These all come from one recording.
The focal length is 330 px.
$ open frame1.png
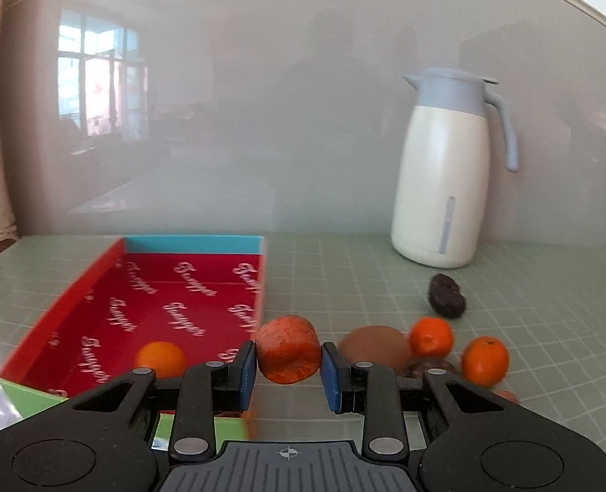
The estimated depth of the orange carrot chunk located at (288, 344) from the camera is 13.2 cm.
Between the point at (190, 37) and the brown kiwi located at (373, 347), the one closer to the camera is the brown kiwi located at (373, 347).
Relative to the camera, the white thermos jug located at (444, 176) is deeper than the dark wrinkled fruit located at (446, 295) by 6.7 cm.
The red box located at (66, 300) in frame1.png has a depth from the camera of 22.7 cm.
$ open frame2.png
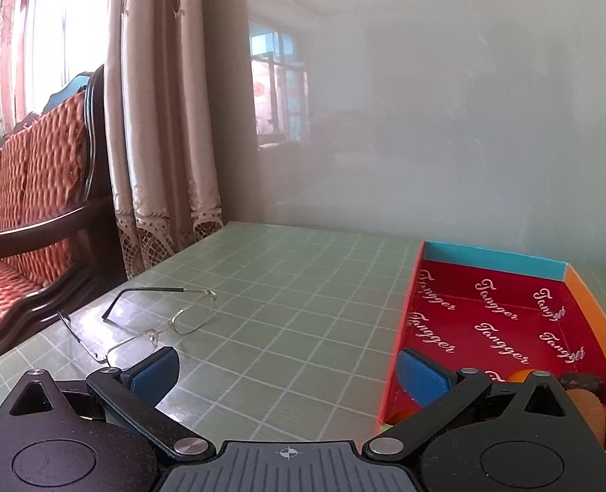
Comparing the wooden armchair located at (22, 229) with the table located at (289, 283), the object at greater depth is the wooden armchair.
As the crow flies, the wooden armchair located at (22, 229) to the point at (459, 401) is 65.7 cm.
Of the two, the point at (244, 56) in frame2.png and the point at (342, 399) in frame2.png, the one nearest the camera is the point at (342, 399) in frame2.png.
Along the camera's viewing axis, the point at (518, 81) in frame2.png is 37.2 cm out.
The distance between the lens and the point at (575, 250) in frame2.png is 39.8 cm.
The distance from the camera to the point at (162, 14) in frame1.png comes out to 41.4 cm.
